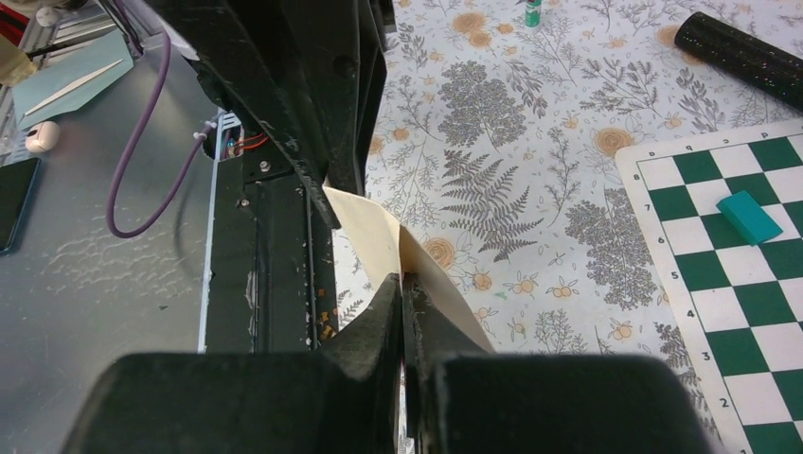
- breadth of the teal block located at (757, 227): 30mm
